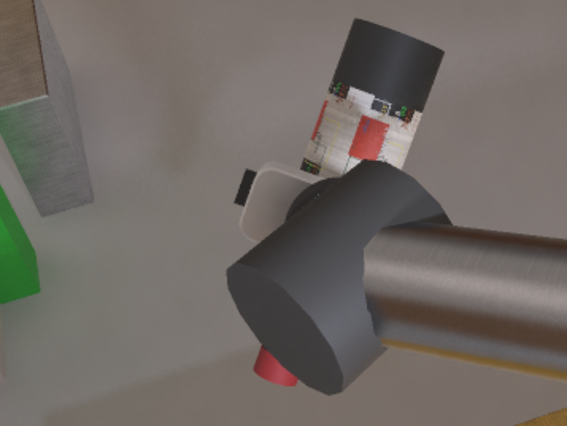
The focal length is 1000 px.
Q: I'm trying to figure out if the spot at (x=326, y=202) or the spot at (x=175, y=29) is closer to the camera. Which?
A: the spot at (x=326, y=202)
Q: Please tell me whether the spot at (x=181, y=248) or the spot at (x=407, y=272) is farther from the camera.
A: the spot at (x=181, y=248)
Q: What's the distance to the spot at (x=38, y=188) from the camera position? Round it.
A: 2.3 m
Q: What's the z-distance of the spot at (x=57, y=97) from the camera? Round it.
A: 2.3 m
Q: Camera-to-spot at (x=381, y=201) range? Round it.
A: 0.4 m
Q: Let me check the distance from the spot at (x=326, y=202) to the spot at (x=175, y=29). Round it.
A: 2.5 m
